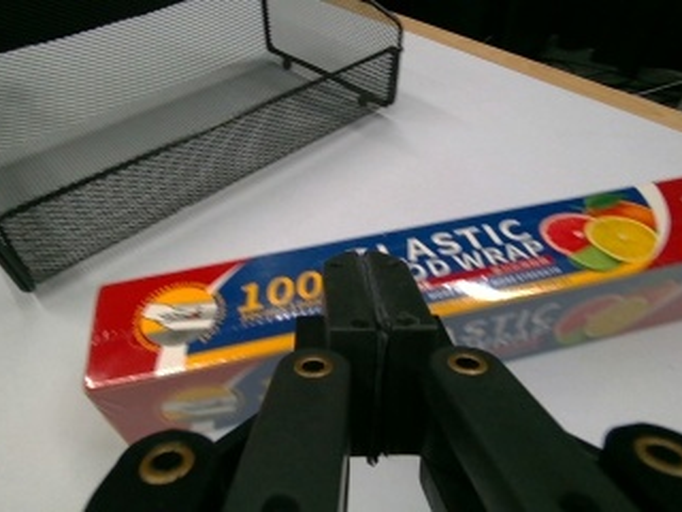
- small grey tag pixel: Not found
